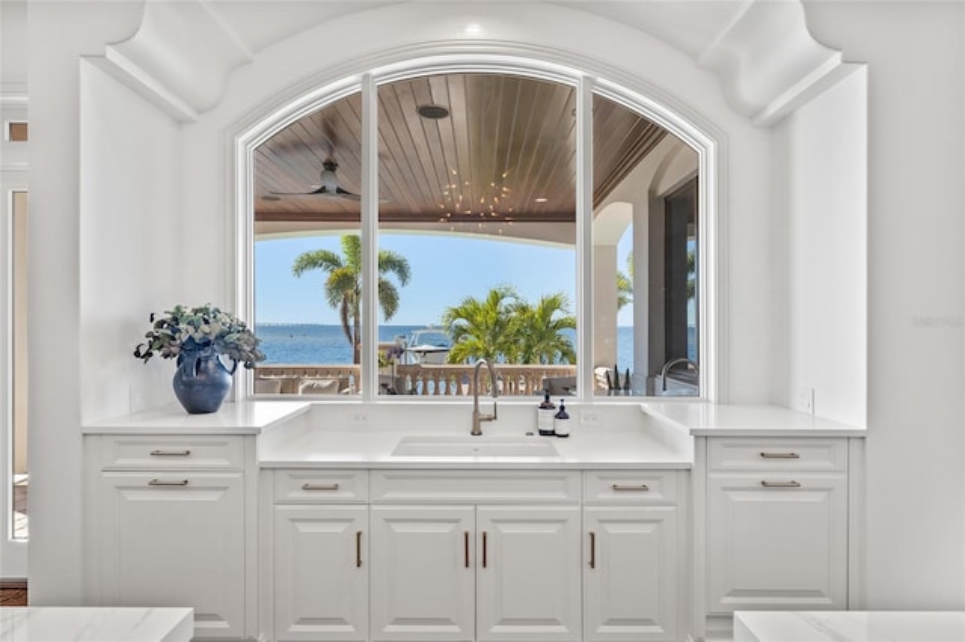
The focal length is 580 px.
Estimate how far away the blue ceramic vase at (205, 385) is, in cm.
254.9
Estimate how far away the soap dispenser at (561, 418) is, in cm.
283.4
